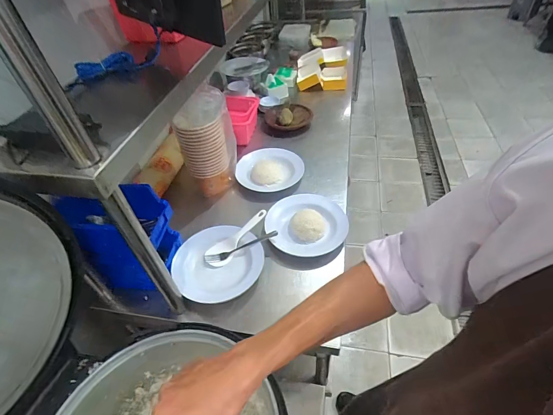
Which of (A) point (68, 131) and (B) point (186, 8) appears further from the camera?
(B) point (186, 8)

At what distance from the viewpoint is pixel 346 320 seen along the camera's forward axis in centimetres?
38.7

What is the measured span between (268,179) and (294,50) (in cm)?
122.8

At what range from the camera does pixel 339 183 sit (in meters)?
1.01

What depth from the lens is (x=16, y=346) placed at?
0.43 m

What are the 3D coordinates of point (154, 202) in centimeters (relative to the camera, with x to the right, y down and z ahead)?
(-28.0, -1.2, 71.5)

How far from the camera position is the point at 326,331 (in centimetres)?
37.4

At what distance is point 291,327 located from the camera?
0.36m

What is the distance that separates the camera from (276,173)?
3.337ft

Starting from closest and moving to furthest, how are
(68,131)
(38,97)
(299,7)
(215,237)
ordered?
(38,97) → (68,131) → (215,237) → (299,7)

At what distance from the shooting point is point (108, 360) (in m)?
0.53

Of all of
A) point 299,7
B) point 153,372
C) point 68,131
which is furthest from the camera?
point 299,7

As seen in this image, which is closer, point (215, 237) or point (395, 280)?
point (395, 280)

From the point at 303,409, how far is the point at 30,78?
1.33 m

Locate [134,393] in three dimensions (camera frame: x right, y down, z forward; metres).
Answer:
(-0.270, 0.354, 0.591)

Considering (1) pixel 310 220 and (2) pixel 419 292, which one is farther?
(1) pixel 310 220

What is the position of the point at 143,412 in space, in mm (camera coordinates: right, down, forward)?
(-277, 425, 646)

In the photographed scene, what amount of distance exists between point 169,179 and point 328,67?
1.03 m

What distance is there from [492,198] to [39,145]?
0.59 m

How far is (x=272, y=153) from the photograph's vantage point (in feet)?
3.57

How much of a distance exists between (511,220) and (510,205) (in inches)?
0.44

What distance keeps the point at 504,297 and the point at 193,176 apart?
2.756 feet

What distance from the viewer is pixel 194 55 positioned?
0.76 m
